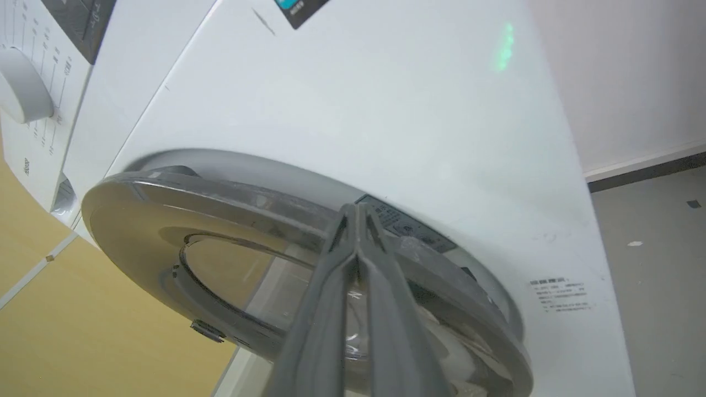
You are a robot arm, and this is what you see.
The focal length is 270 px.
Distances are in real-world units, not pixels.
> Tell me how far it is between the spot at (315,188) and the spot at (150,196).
3.8in
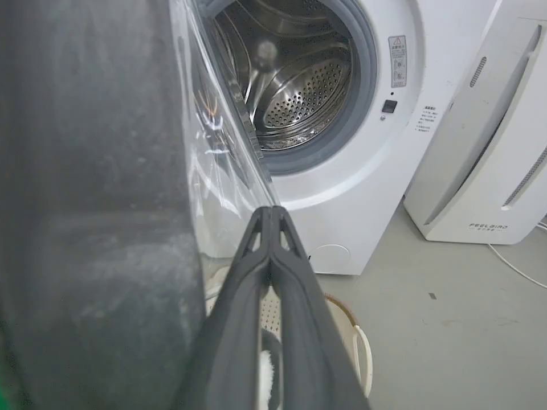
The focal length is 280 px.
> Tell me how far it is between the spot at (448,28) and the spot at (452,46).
1.2in
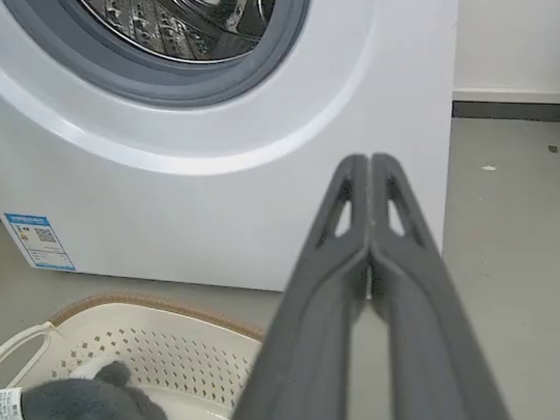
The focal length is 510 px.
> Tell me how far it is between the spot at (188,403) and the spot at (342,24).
18.3in
